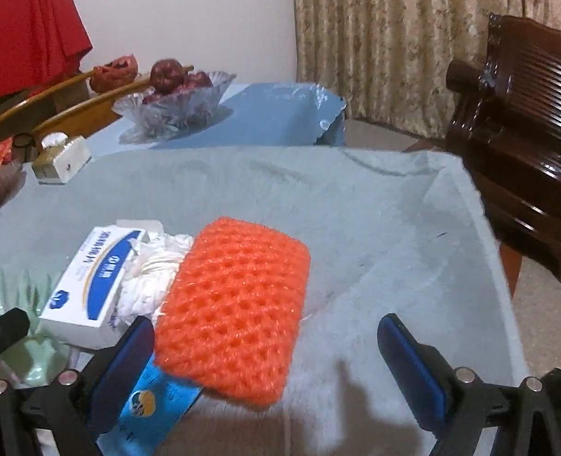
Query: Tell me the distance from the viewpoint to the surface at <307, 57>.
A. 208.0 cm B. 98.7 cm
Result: A. 208.0 cm
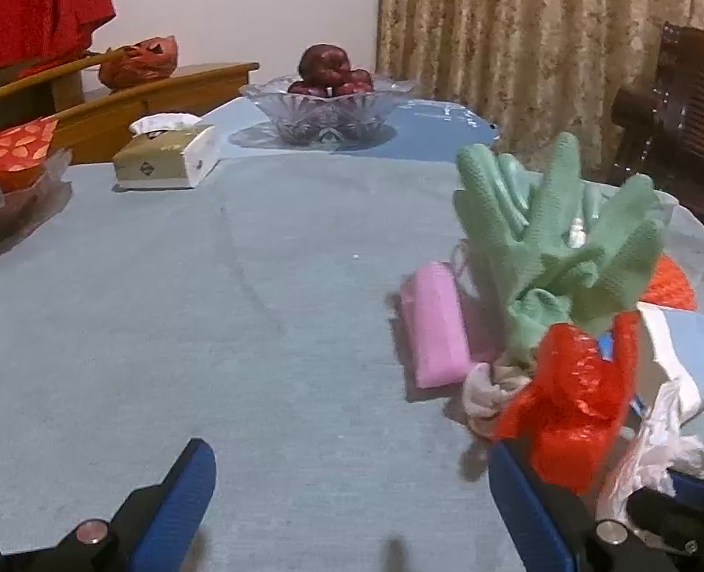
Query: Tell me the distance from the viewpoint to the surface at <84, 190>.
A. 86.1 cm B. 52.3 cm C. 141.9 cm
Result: B. 52.3 cm
